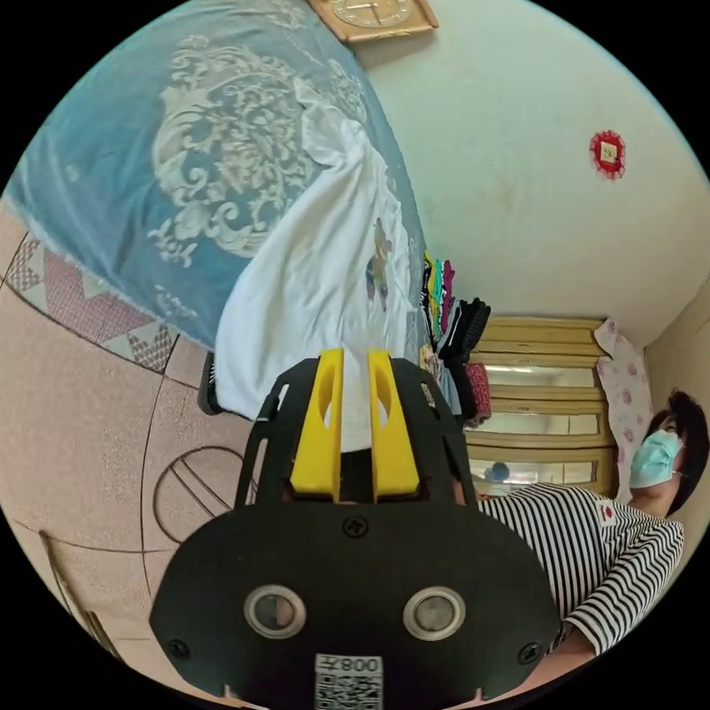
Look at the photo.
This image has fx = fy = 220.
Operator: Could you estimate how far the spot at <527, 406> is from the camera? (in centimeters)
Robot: Approximately 153.9 cm.
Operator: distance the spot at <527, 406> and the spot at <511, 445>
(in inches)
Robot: I'd say 14.6 in.
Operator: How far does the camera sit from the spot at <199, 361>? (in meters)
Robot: Close to 0.672 m.
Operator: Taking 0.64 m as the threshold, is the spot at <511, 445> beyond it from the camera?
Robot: Yes.
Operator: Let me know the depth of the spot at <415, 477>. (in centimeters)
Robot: It's about 6.2 cm away.
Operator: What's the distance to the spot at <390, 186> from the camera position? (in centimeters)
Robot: Estimated at 69.8 cm.
